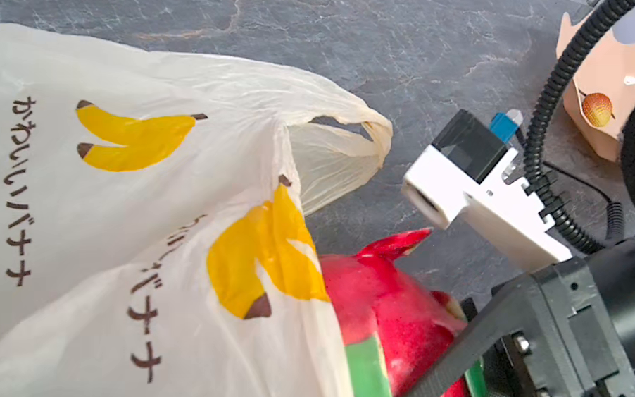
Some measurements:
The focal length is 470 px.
Which one is deeper in the image, the surface at (459, 127) or the surface at (518, 285)? Answer: Given the surface at (518, 285) and the surface at (459, 127), the farther one from the lens is the surface at (459, 127).
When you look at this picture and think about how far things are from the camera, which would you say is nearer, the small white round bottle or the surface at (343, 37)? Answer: I'd need a view that shows the small white round bottle, and this one doesn't.
Locate the red dragon fruit and estimate the distance from the camera (metres). Answer: (393, 316), 0.19 m
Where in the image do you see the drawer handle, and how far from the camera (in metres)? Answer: No drawer handle in view, so I can't say.
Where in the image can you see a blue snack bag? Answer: I can't tell, because I don't see any blue snack bag.
please estimate depth for the surface at (476, 389)
I need it in metres. A rough figure will do. Answer: The surface at (476, 389) lies at roughly 0.18 m from the camera.
